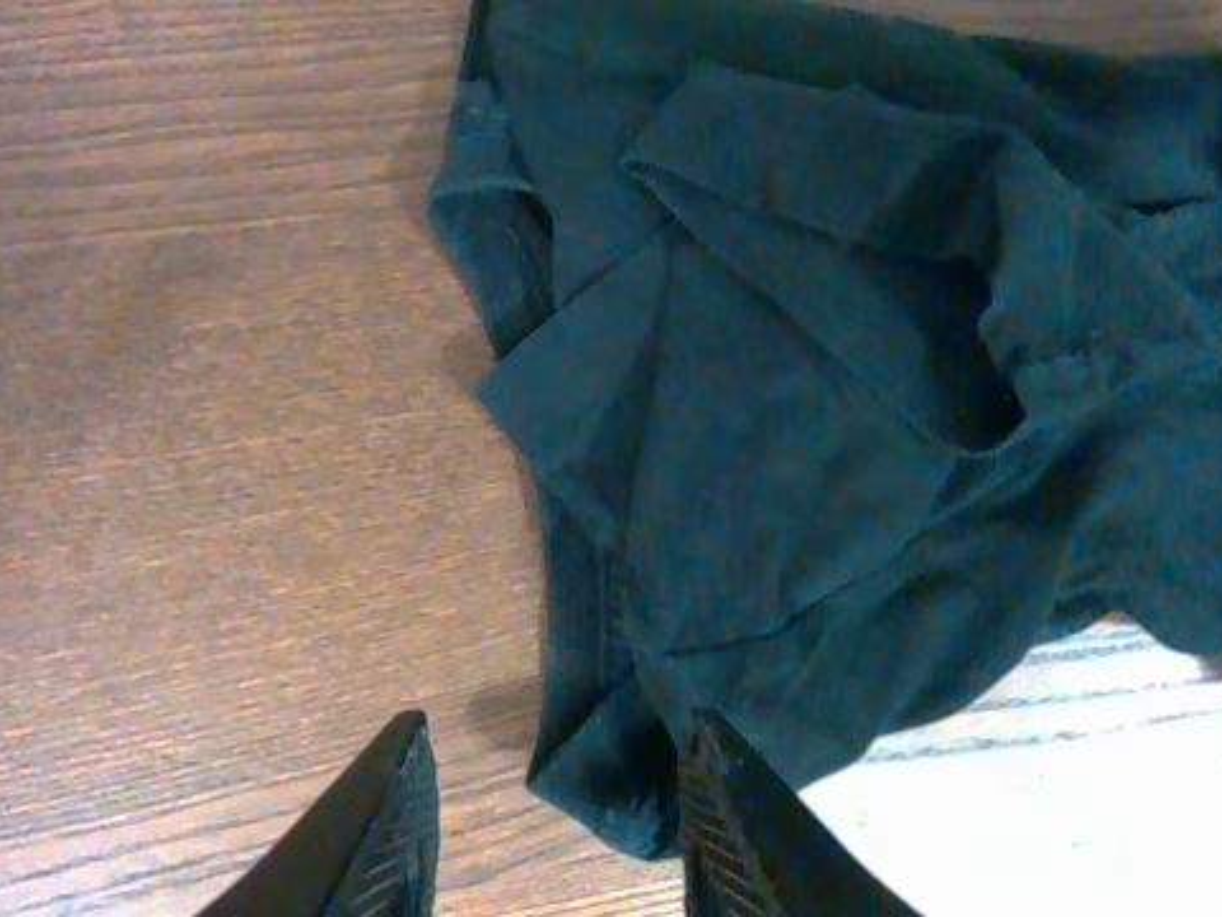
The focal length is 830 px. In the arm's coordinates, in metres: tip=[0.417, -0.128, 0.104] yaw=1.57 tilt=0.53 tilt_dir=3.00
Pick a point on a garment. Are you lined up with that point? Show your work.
Garment: pixel (915, 278)
Spot straight below the gripper: (522, 626)
Offset right in the image ≈ 0.093 m
Offset up in the image ≈ 0.086 m
Image right, in the arm's axes = (cos(yaw), sin(yaw)) = (cos(1.57), sin(1.57)) = (0.001, 1.000)
Image up, in the arm's axes = (-sin(yaw), cos(yaw)) = (-1.000, 0.001)
Move = offset right * image right + offset up * image up = 0.093 * (0.001, 1.000) + 0.086 * (-1.000, 0.001) = (-0.086, 0.093) m
Goal = tip + move = (0.417, -0.128) + (-0.086, 0.093) = (0.331, -0.035) m
Distance to move = sqrt((-0.086)^2 + 0.093^2) = 0.127 m
Lined up (within 0.02 m)? 0.127 >= 0.02, so no
